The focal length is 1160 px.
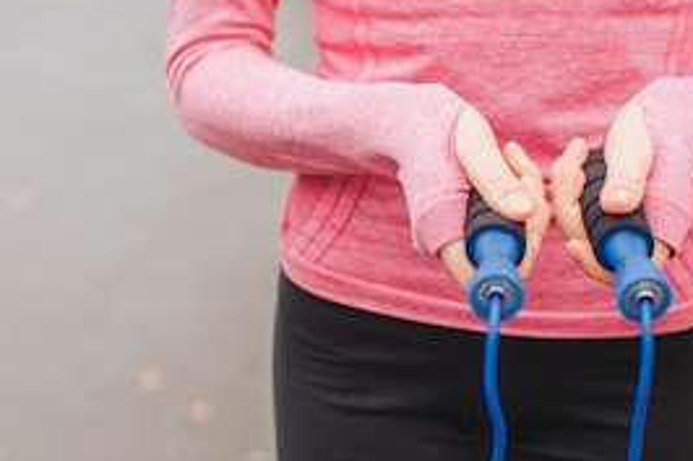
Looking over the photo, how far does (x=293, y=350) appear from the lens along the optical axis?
1.43m

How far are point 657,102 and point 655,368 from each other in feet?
1.21

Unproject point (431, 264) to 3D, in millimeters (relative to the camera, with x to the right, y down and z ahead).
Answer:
(93, 39, 1301)

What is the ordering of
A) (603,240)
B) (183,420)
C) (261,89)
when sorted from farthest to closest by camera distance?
1. (183,420)
2. (261,89)
3. (603,240)

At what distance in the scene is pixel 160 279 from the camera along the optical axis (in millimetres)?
4886

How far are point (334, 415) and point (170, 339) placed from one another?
3061mm

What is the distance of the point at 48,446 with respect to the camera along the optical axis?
3671mm

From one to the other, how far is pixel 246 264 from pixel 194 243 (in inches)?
13.5

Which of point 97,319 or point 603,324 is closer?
point 603,324

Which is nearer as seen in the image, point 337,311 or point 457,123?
point 457,123

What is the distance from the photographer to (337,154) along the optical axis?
1207 millimetres

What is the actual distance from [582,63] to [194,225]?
4321 millimetres

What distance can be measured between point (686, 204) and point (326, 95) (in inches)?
14.5

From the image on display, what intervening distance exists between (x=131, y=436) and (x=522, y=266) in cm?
289

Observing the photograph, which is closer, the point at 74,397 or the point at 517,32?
the point at 517,32

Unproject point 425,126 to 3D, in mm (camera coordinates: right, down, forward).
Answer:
(74, -97, 1107)

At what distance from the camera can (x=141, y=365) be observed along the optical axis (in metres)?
4.18

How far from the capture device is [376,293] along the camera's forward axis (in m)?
1.32

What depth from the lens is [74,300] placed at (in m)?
4.69

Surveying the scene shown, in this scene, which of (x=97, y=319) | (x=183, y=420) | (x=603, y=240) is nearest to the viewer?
(x=603, y=240)

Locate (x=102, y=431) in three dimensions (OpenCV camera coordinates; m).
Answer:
(-0.81, 0.66, 3.77)

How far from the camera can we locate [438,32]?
1255mm

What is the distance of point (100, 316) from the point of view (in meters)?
4.57
